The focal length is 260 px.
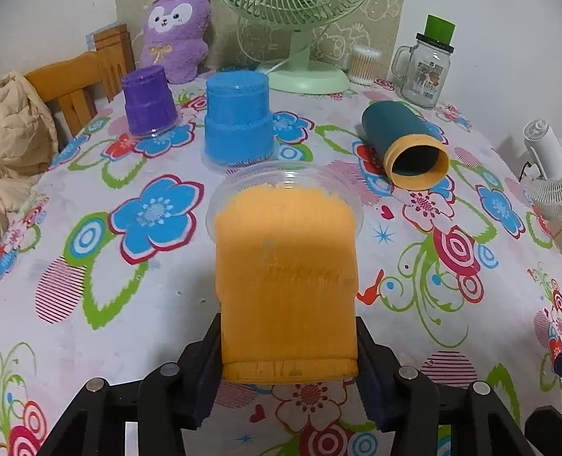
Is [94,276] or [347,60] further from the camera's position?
[347,60]

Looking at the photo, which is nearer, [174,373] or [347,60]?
[174,373]

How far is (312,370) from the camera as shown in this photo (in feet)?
0.238

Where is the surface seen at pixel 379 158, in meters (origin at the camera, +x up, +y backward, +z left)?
(0.077, -0.267, -0.106)

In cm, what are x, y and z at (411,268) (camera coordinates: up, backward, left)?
(-2.9, -17.8, -9.7)

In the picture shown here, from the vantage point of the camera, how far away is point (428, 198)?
233mm

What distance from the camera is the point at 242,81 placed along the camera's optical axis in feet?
0.624

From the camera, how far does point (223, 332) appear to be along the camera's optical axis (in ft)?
0.286

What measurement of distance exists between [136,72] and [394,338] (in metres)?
0.373

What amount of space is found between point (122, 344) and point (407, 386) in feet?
0.516

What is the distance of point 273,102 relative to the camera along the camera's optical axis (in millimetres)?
348

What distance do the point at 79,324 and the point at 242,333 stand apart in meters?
0.144

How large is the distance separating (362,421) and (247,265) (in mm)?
112

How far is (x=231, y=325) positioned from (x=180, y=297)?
0.088 meters

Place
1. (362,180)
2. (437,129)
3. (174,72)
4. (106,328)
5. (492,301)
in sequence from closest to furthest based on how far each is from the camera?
(106,328)
(492,301)
(362,180)
(437,129)
(174,72)

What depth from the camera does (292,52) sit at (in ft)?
1.250

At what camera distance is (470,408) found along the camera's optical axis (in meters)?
0.048

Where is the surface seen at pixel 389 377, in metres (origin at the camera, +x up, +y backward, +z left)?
(-0.047, -0.069, -0.035)

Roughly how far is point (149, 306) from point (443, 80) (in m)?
0.549

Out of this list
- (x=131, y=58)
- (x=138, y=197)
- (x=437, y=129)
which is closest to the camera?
(x=138, y=197)

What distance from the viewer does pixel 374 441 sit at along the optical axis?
0.336 feet

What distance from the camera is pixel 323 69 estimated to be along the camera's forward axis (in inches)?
16.40

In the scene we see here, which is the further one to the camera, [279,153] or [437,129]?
[437,129]
